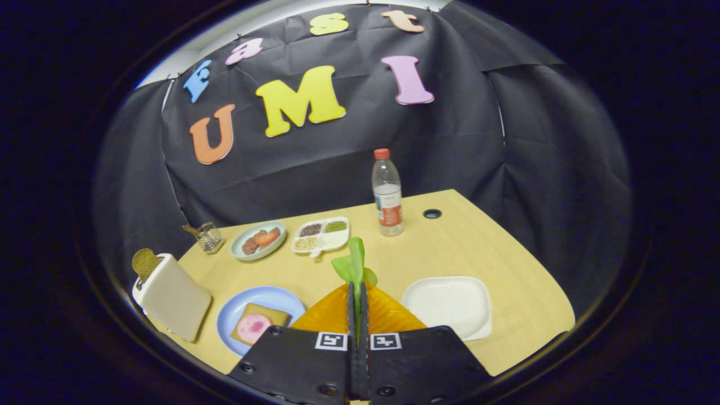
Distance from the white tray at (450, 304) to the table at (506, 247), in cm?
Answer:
approx. 20.8cm
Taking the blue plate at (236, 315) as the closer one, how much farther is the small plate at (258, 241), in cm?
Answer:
approx. 26.9cm
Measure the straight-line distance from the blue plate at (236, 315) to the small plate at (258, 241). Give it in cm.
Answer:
approx. 30.7cm
